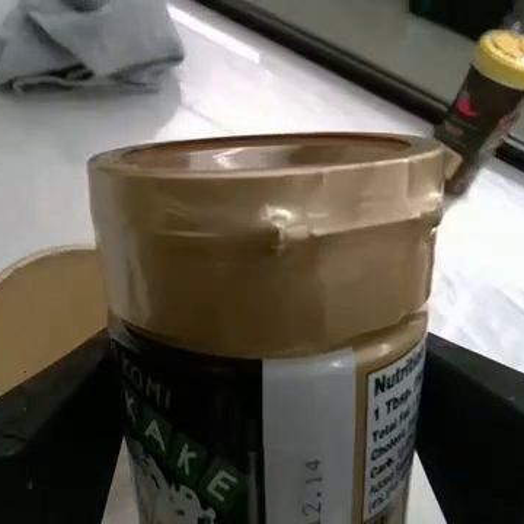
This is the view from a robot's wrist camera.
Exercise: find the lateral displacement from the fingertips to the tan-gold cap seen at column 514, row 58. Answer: Right 17.3 centimeters.
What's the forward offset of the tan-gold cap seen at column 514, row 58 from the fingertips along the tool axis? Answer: 22.4 centimeters.
